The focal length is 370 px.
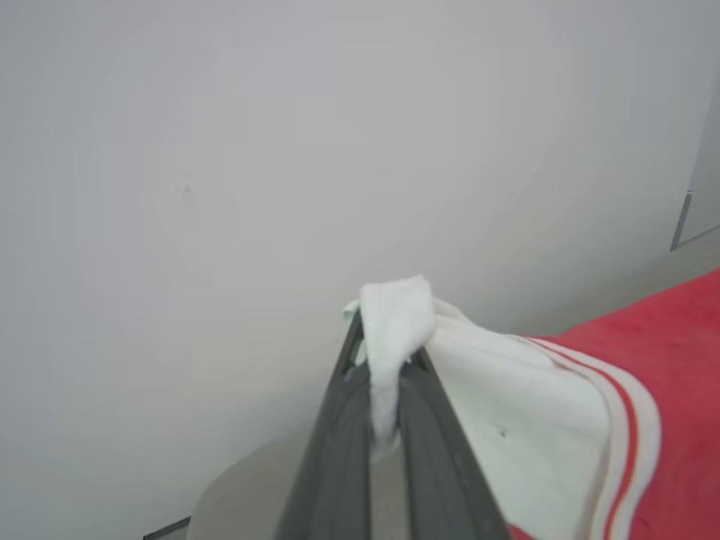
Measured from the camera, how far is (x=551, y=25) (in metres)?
0.392

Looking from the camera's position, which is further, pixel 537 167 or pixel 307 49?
pixel 537 167

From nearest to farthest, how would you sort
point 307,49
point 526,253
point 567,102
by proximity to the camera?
point 307,49
point 567,102
point 526,253

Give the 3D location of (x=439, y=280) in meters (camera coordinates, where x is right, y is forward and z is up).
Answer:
(0.125, 0.572, -0.016)

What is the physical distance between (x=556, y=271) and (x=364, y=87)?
0.479 meters

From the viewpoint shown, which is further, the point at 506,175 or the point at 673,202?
the point at 673,202

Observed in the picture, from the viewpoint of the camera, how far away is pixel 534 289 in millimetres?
656

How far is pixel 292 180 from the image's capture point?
0.423 meters

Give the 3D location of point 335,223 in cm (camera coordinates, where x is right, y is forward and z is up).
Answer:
(-3.0, 46.7, 5.9)

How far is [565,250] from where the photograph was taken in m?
0.619

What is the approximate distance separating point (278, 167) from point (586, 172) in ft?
1.482

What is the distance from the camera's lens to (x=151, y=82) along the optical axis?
340 mm

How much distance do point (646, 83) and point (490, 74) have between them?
25.5 cm

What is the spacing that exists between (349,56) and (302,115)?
76mm

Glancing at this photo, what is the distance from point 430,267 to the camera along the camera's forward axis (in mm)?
550

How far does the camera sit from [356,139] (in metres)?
0.416

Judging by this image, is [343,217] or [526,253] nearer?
[343,217]

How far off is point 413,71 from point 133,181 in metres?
0.312

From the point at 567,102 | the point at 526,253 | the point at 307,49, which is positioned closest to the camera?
the point at 307,49

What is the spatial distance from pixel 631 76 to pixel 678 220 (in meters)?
0.369

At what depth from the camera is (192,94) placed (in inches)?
13.89

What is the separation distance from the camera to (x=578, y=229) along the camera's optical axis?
597 millimetres

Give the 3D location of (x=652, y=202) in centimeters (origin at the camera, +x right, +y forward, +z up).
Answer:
(52.2, 61.0, 12.1)
